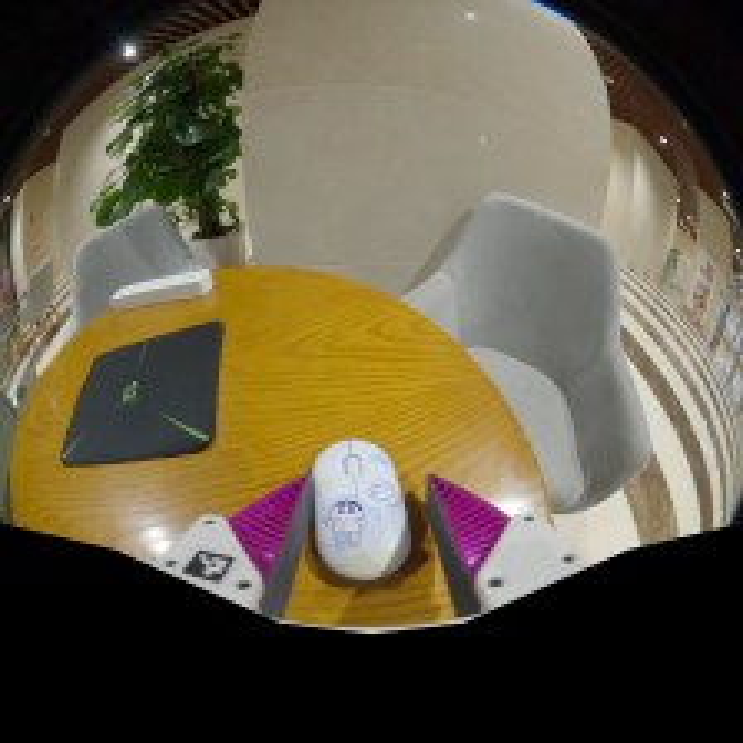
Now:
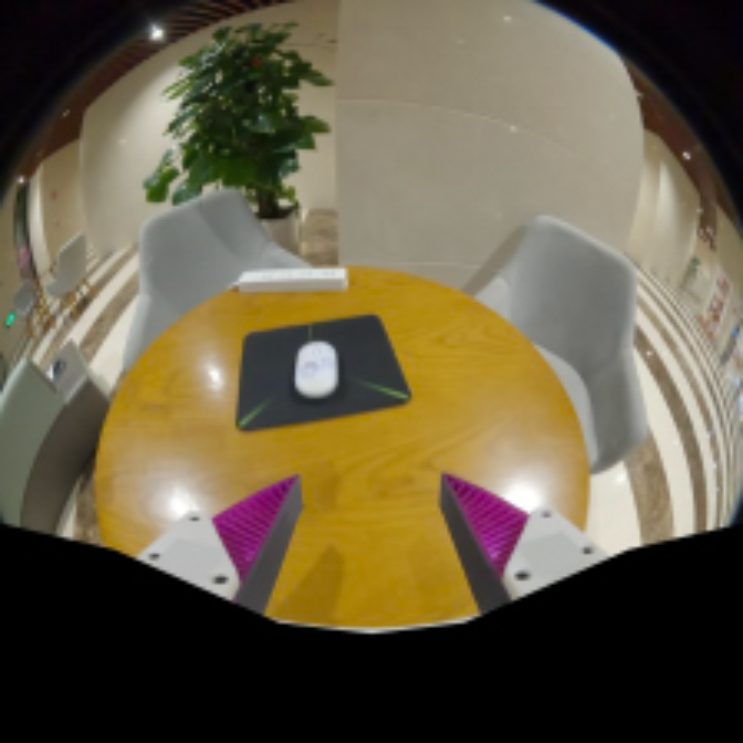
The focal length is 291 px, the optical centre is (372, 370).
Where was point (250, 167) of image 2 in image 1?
[182, 182]
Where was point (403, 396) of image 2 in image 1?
[203, 436]
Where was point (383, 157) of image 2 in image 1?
[293, 147]
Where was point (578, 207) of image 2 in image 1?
[538, 185]
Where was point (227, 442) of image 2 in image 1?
[56, 476]
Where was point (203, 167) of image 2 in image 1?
[136, 186]
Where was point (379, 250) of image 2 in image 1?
[298, 254]
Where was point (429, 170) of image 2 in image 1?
[347, 155]
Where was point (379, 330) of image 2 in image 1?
[217, 340]
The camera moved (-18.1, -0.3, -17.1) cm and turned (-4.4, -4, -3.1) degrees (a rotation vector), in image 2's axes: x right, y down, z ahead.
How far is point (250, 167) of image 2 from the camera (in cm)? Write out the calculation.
In image 1: (182, 182)
Lens distortion: too large to triangulate
Depth by eye ≈ 107.4 cm
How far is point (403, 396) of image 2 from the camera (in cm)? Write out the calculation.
In image 1: (203, 436)
Lens distortion: too large to triangulate
Depth by eye ≈ 40.8 cm
